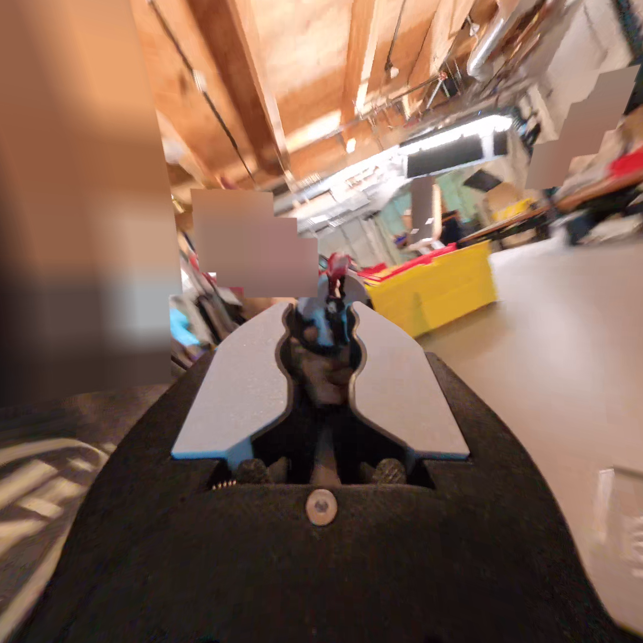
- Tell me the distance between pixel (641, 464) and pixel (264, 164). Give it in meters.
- 5.547 m
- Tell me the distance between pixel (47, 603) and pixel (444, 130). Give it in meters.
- 1.022 m
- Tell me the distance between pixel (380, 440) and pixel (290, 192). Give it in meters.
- 5.037 m
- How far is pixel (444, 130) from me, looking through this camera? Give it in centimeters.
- 77.4 cm
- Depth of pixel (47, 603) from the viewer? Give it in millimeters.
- 42 mm
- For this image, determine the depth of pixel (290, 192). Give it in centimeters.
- 455.8 cm
